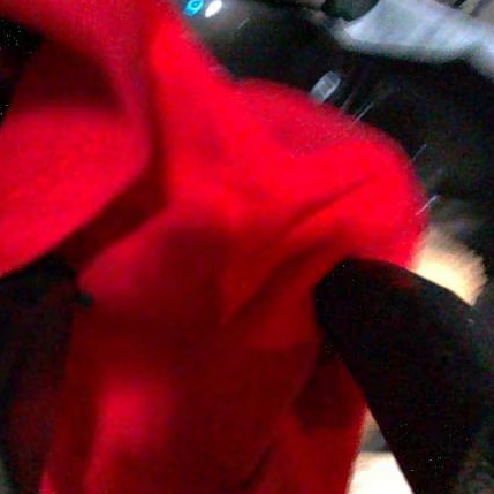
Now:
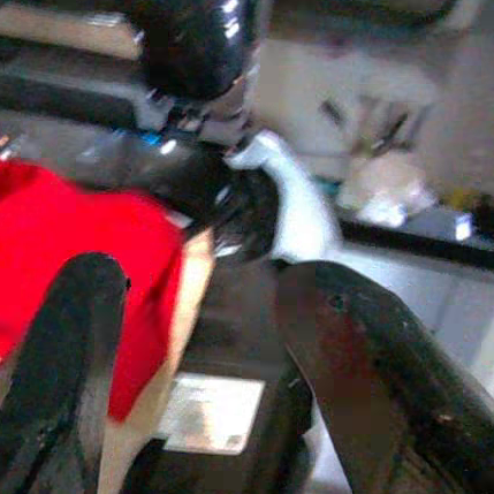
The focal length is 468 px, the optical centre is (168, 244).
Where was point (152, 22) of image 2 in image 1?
out of view
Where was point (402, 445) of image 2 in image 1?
on the gripper
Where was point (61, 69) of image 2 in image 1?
out of view
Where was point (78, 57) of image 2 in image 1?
out of view
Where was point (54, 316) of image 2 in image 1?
on the gripper
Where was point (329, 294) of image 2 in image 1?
on the gripper
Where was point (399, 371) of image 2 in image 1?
on the gripper
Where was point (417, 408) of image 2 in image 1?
on the gripper
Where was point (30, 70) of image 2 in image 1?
out of view
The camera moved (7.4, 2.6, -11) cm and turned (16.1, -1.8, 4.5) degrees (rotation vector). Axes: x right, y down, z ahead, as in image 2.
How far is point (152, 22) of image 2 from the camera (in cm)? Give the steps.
Match in image 1: out of view, so can't triangulate
Estimated depth: about 49.0 cm
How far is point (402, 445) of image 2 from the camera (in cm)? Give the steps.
Match in image 1: it moves with the camera, so can't triangulate
Estimated depth: about 6.4 cm
